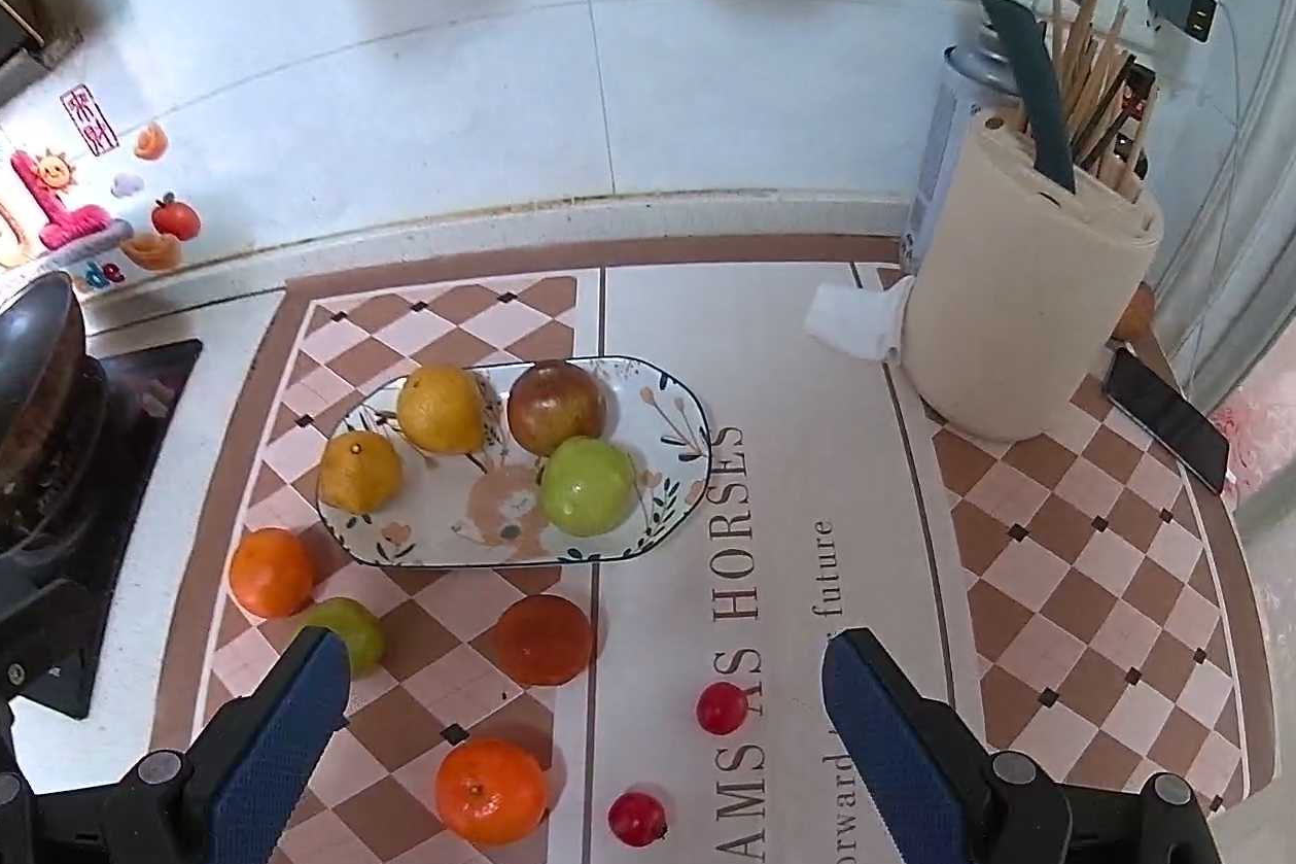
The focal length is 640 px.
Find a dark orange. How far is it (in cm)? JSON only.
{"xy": [545, 634], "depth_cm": 33.0}
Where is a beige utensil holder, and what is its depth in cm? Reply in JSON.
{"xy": [1030, 272], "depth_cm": 28.9}
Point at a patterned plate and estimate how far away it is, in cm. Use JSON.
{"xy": [459, 509], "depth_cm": 42.4}
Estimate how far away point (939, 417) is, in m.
0.421
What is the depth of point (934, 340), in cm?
39.2
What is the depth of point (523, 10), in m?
0.371
